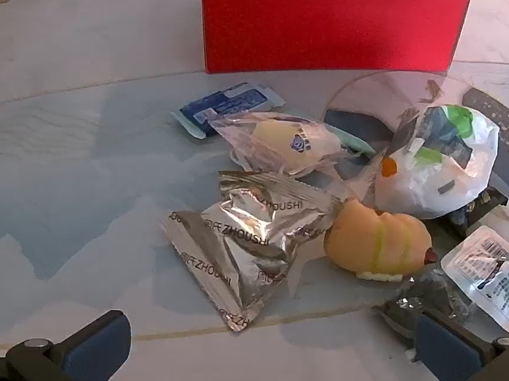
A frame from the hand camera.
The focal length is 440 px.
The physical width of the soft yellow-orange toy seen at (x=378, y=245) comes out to 5cm.
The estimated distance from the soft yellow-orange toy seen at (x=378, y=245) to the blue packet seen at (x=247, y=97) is 20cm.
